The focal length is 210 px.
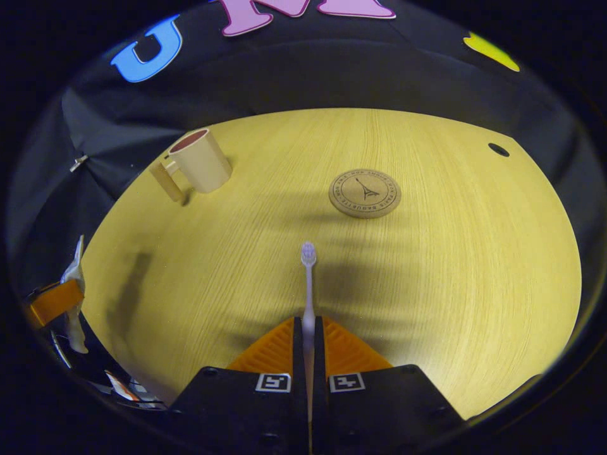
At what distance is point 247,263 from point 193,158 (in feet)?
0.62

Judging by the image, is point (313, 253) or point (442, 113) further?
point (442, 113)

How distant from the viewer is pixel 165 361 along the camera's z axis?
14.9cm

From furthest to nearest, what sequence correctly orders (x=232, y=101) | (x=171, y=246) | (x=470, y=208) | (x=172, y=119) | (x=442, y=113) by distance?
(x=172, y=119) > (x=232, y=101) > (x=442, y=113) > (x=171, y=246) > (x=470, y=208)

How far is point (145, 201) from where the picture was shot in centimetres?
36.1

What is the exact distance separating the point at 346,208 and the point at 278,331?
0.17 m

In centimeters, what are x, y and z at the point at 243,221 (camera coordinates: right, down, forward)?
(-7.7, -0.9, 25.5)

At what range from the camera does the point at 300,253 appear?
0.21 metres

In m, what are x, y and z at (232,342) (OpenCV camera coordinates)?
(-0.070, 0.128, 0.163)

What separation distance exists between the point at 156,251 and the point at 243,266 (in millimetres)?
172

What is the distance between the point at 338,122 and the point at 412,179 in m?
0.24

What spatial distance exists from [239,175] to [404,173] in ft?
0.84

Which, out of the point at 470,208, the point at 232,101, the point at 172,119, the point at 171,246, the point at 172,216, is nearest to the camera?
the point at 470,208

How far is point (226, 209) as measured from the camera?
275 mm

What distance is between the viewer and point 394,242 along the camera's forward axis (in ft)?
0.65

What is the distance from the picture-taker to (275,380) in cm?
6.1

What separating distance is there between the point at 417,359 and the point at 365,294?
0.09 meters

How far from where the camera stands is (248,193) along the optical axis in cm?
28.6

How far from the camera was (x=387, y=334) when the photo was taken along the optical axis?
143 mm

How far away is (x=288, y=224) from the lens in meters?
0.24

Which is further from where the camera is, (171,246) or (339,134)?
(339,134)

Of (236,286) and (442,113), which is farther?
(442,113)

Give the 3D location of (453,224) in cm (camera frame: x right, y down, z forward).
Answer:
(17.5, -0.6, 19.2)
